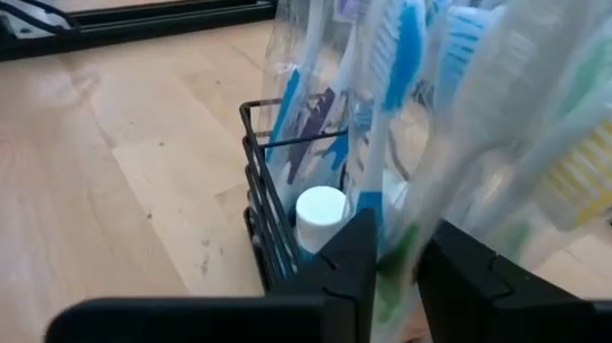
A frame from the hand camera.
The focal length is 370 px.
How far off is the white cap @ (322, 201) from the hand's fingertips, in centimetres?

About 5.1 cm.

